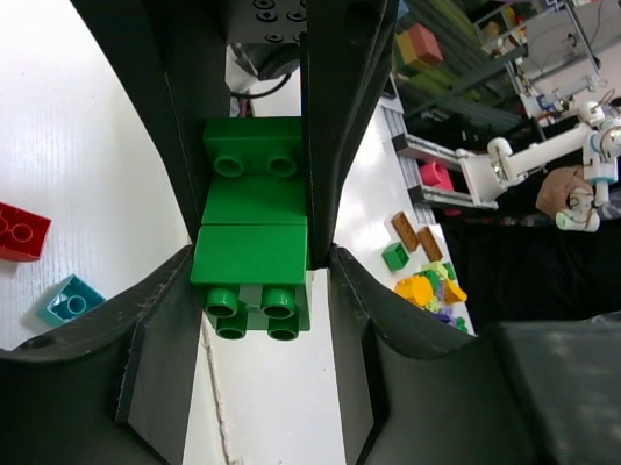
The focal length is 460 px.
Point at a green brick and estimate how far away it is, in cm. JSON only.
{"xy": [256, 199], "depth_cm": 13.9}
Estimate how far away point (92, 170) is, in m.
0.389
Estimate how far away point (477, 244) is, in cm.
109.7
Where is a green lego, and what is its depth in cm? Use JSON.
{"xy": [249, 266], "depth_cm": 12.8}
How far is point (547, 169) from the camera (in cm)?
105.7
